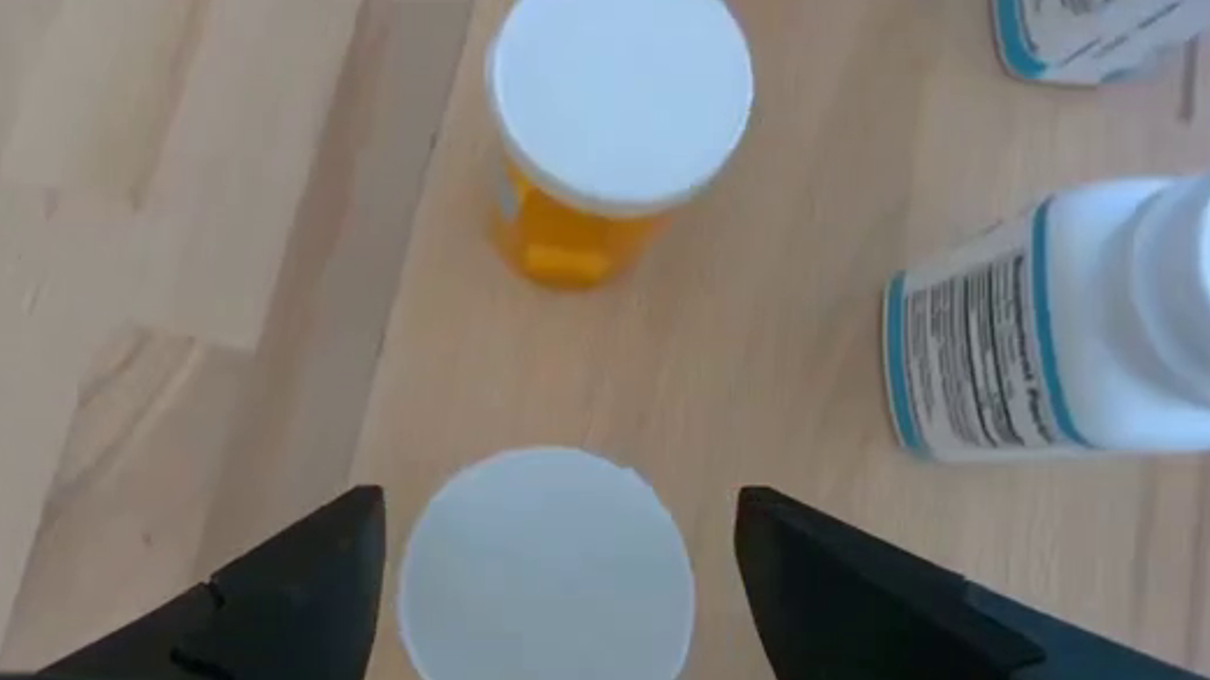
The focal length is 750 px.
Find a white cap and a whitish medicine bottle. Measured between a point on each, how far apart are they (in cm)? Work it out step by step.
White cap: at (621, 56), depth ≈ 13.1 cm
Whitish medicine bottle: at (1069, 326), depth ≈ 13.4 cm
Difference in the image plane ≈ 9.4 cm
Depth difference = 13.4 − 13.1 = 0.3 cm
Total distance = √(difference in the image plane² + depth difference²) = √(9.4² + 0.3²) = 9.4 cm
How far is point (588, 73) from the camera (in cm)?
13.0
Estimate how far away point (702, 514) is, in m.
0.18
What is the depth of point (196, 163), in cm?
23.0
